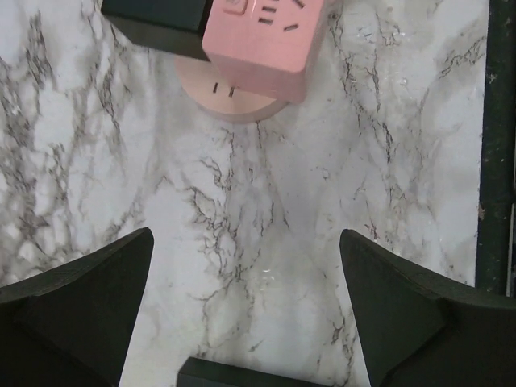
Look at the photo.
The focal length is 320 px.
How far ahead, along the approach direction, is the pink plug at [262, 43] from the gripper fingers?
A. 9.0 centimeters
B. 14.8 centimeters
A.
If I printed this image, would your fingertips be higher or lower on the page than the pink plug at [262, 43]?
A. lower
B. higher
A.
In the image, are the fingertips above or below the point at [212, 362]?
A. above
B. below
A.
